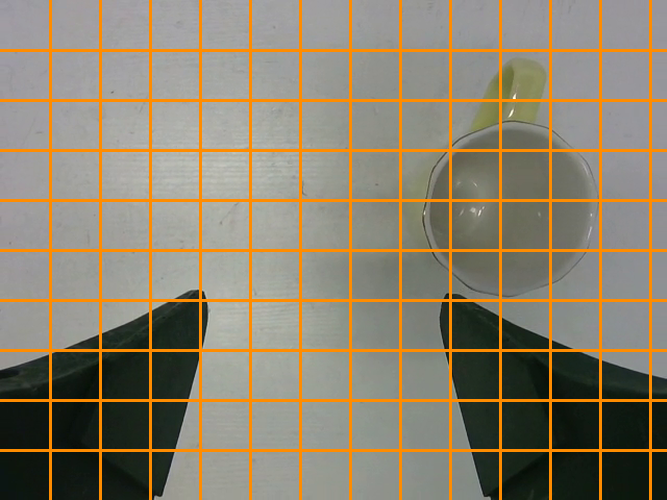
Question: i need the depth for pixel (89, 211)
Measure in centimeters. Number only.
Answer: 30.4

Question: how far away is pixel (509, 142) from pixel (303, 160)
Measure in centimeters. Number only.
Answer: 15.0

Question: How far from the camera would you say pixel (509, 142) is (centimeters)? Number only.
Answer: 19.2

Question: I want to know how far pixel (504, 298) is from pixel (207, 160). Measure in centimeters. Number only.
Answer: 24.7

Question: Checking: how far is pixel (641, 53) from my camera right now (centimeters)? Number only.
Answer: 29.0

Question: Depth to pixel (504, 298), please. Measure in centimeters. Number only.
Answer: 31.5

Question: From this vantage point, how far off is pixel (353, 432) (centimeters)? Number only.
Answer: 33.1

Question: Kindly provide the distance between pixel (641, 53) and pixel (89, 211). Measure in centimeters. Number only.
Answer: 41.8

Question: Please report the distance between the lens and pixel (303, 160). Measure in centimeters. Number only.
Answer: 30.0

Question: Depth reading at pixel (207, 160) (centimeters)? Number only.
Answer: 30.0

